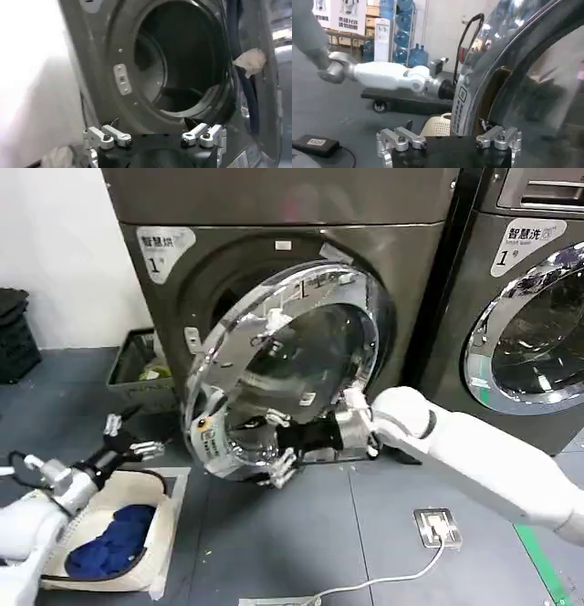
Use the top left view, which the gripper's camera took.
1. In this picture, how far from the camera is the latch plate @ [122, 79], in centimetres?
Roughly 41.4 centimetres from the viewpoint.
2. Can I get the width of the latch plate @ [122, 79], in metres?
I'd estimate 0.034 metres.
